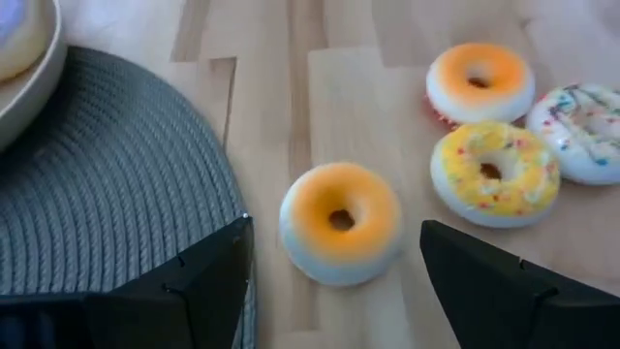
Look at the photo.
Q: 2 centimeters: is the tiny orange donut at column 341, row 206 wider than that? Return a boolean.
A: true
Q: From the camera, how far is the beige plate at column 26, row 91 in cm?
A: ~14.9 centimeters
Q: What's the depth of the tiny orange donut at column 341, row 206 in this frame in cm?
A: ~12.6 centimeters
